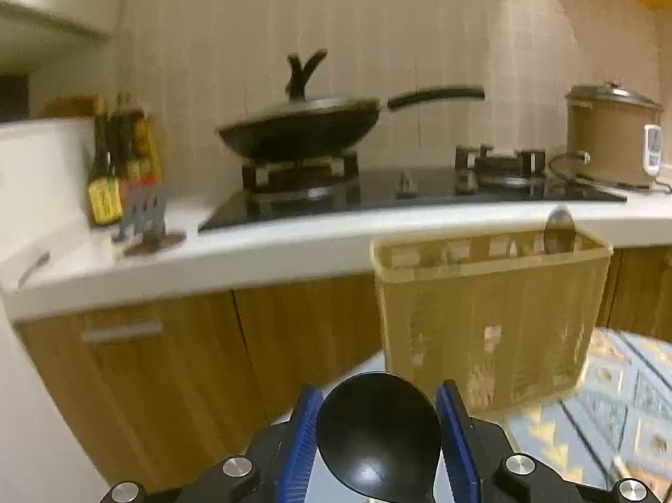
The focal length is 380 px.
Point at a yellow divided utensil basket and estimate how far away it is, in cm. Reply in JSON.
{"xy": [482, 310], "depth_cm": 25.6}
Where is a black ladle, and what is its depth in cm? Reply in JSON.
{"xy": [379, 425], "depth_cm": 11.2}
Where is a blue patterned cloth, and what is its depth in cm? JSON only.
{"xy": [628, 389], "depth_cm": 31.2}
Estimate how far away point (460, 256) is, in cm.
31.0
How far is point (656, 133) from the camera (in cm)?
67.0
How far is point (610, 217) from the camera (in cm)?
48.4
